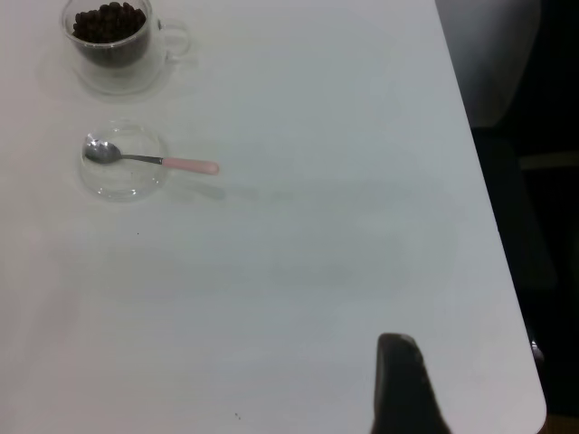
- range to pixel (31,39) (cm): 60.5
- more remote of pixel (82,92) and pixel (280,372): pixel (82,92)
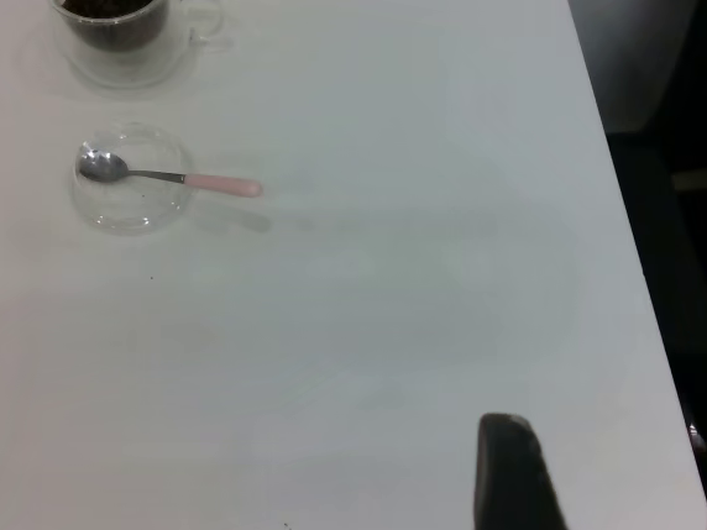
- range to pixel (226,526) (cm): 42.7
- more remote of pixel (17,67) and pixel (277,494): pixel (17,67)
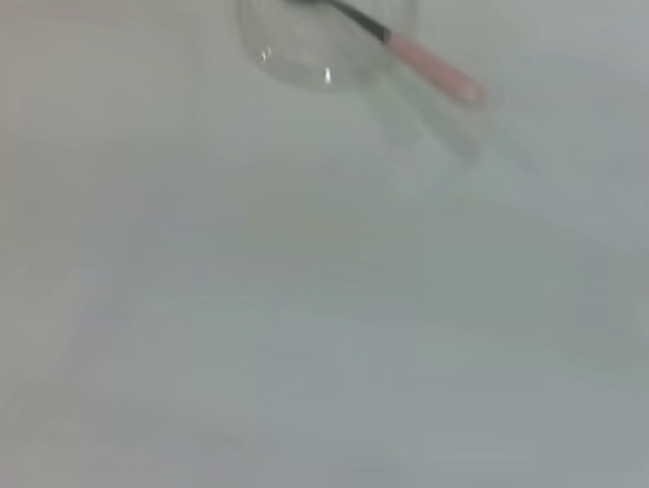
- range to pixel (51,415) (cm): 45.7
